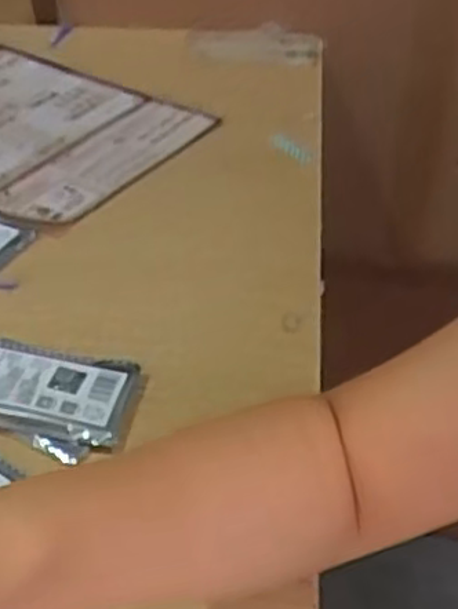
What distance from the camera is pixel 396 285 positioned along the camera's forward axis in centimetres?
97.6

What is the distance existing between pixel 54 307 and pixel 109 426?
11.3cm

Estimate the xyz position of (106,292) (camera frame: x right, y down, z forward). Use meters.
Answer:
(-0.078, -0.007, 0.542)

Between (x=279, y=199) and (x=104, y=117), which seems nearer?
(x=279, y=199)

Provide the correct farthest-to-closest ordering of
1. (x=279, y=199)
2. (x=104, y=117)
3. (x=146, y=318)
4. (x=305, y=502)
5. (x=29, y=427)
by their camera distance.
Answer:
(x=104, y=117) > (x=279, y=199) > (x=146, y=318) > (x=29, y=427) > (x=305, y=502)

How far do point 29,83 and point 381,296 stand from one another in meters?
0.448

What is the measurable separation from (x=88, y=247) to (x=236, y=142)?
180mm

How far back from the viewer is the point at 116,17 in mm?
1031

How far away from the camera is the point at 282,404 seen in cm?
35.2

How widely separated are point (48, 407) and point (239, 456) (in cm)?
17.7

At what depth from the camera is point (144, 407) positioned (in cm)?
46.4

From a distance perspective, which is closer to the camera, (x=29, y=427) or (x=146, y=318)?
(x=29, y=427)

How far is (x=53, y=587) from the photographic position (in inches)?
8.45

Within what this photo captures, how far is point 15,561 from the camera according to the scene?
201mm

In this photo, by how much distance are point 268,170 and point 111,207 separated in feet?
0.408

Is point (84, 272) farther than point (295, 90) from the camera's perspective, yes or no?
No

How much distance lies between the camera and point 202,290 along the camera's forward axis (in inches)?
21.83

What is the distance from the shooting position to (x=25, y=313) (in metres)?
0.523

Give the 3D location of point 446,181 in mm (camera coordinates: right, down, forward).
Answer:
(225, -126, 922)

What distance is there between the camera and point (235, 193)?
64.2cm

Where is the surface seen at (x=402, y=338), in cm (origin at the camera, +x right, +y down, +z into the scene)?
(20.1, 4.1, 100.2)

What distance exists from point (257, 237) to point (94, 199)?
13.1 cm

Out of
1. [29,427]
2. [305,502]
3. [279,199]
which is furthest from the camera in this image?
[279,199]
